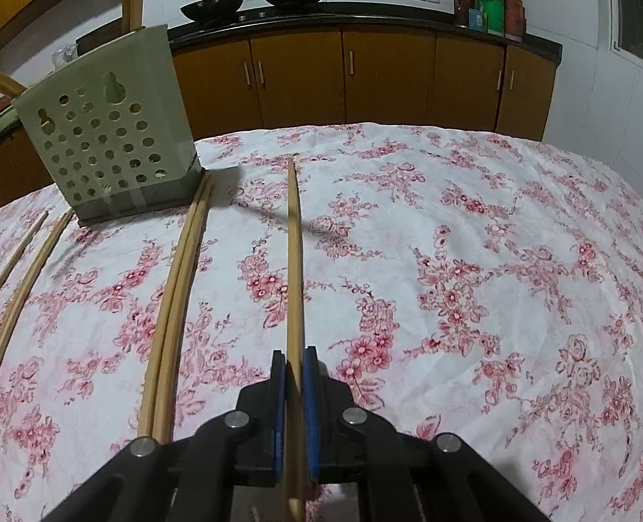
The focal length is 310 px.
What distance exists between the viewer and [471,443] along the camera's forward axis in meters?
0.098

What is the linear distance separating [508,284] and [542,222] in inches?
3.83

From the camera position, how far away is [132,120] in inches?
6.55

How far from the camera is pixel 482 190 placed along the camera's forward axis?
23.4cm

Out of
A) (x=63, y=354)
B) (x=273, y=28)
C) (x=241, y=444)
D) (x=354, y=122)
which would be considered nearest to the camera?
(x=241, y=444)

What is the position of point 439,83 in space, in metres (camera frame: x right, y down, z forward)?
(0.564, -0.831, 1.169)

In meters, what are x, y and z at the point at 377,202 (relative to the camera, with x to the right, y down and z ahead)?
(0.041, -0.043, 0.217)

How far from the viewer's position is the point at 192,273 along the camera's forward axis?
0.172 m

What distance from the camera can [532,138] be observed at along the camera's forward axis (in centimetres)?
134.0

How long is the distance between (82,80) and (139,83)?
0.149 feet

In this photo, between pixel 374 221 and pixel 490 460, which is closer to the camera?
pixel 490 460

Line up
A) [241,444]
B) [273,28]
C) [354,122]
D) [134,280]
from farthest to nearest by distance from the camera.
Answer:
1. [354,122]
2. [273,28]
3. [134,280]
4. [241,444]

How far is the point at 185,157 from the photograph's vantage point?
213mm

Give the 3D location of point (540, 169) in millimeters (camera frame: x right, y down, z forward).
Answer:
(257, -111, 277)

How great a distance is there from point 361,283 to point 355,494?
0.105 meters

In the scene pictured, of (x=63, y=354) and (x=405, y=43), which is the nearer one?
(x=63, y=354)

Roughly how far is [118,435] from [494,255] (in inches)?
9.31

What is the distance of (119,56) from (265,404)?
21.2 centimetres

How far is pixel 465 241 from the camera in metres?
0.186

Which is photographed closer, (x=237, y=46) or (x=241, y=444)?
(x=241, y=444)

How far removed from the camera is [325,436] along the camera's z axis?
70mm

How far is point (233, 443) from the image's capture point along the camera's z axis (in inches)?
2.52

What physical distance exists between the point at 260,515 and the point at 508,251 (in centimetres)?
20.4
